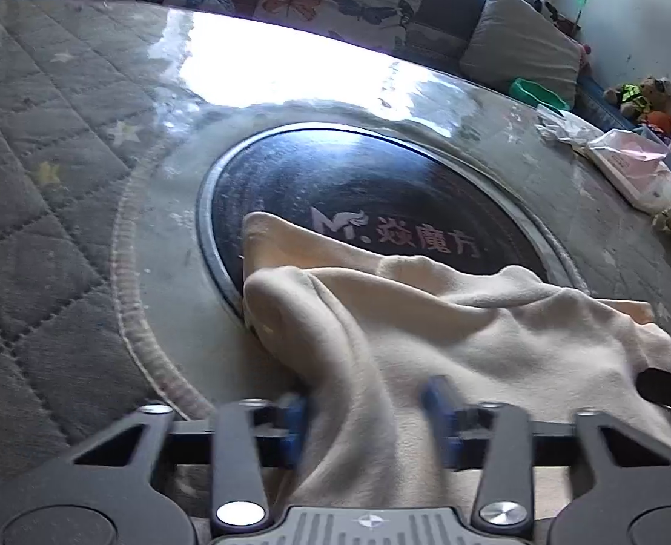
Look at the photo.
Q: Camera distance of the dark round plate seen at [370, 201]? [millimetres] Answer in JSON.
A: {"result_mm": 286}
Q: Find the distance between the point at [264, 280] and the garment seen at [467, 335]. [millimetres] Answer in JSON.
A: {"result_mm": 95}
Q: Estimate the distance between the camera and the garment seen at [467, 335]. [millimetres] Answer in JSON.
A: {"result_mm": 196}
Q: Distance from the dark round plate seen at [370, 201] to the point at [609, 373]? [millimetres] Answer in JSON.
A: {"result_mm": 176}
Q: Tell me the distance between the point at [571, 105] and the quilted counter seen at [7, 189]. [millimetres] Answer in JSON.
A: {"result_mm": 2152}
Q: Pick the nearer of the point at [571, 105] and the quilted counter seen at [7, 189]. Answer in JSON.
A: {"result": "quilted counter seen at [7, 189]"}
